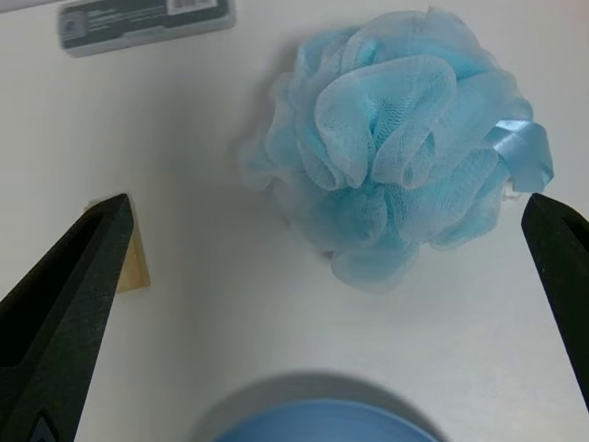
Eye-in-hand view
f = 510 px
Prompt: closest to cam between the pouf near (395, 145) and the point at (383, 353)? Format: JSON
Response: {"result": "pouf near (395, 145)"}

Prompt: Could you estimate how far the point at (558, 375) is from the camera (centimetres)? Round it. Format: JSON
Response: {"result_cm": 31}

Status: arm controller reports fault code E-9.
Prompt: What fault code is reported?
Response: The reported fault code is E-9.

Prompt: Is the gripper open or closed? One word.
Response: Open

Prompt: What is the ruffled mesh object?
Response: It is a light blue bath pouf.

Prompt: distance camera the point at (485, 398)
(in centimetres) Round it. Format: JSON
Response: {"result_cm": 31}

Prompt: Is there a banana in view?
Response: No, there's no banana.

